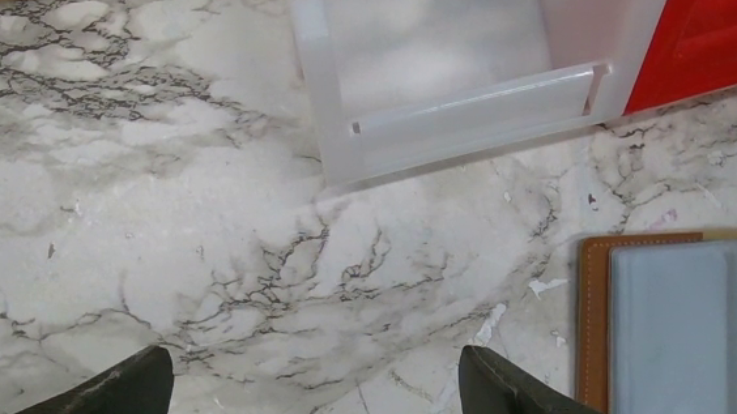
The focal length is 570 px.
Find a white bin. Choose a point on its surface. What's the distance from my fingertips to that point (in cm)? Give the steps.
Where the fingertips would meet: pixel (317, 359), depth ~ 14.9 cm
White bin: pixel (468, 59), depth ~ 24.3 cm
Ahead = object depth - fingertip depth = 24.3 - 14.9 = 9.4 cm
Right of the fingertips ~ 6.0 cm
Down from the fingertips ~ -11.7 cm
Total distance = sqrt(ahead**2 + right**2 + down**2) = sqrt(9.4**2 + 6.0**2 + (-11.7)**2) = 16.2 cm
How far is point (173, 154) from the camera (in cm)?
24.3
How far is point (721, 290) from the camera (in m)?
0.253
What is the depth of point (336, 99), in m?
0.240
